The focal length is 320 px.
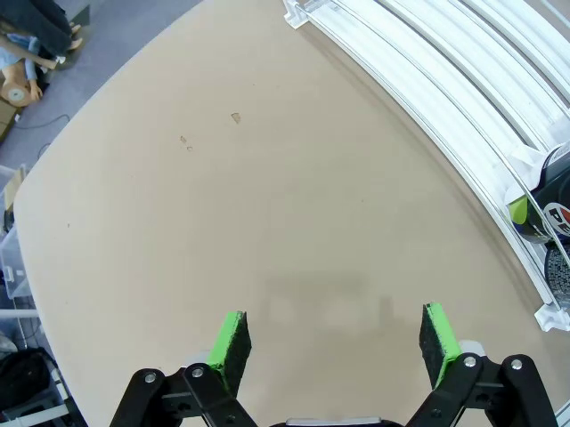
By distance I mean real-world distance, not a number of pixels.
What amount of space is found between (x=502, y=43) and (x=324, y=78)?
7.24 inches

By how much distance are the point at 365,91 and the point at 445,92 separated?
7.0 centimetres

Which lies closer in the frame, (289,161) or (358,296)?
(358,296)

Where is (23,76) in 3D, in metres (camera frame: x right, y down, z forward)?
(-1.951, -1.059, 1.681)

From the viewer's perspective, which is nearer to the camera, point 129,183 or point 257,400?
point 257,400

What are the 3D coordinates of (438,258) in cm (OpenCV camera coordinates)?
(11.9, 3.2, 22.6)

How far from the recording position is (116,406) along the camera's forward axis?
11.22 inches

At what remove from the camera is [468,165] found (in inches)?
8.71

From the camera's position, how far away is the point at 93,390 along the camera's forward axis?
0.30 meters

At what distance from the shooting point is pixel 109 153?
331 mm

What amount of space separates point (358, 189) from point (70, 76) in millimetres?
2368

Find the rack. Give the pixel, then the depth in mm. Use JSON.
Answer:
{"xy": [463, 80], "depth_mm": 231}

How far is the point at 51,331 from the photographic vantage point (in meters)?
0.33

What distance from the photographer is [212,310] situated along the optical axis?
0.882 feet

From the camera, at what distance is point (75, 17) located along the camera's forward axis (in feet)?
6.51

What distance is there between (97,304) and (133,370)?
0.272 feet

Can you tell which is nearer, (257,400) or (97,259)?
(257,400)

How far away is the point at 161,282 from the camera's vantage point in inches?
11.30
